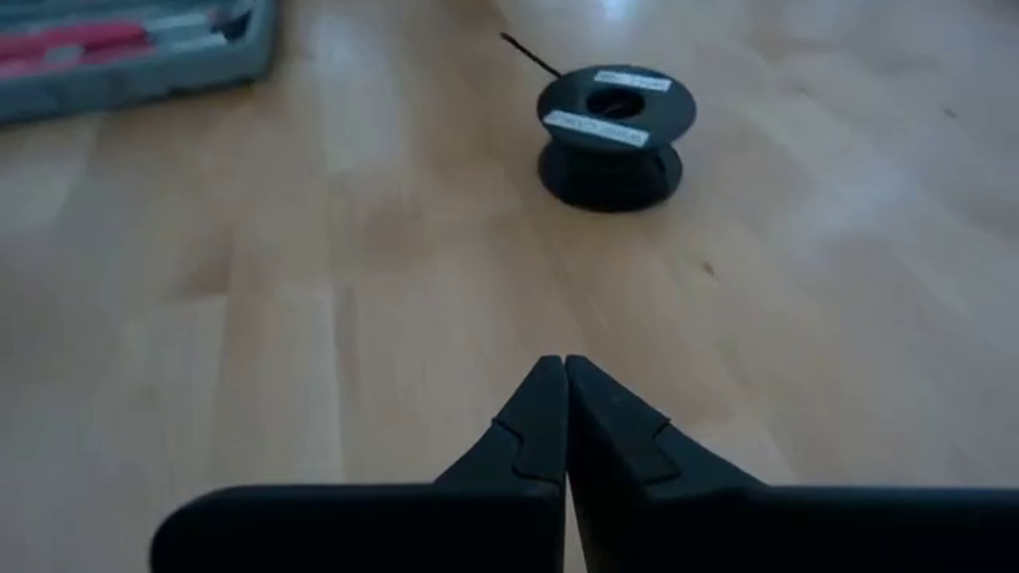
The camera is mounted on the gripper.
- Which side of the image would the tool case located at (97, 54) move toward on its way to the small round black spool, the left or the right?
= right
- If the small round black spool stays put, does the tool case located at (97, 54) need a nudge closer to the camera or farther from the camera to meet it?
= closer
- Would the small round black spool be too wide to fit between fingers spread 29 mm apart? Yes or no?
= yes
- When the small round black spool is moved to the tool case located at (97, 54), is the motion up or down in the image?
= up
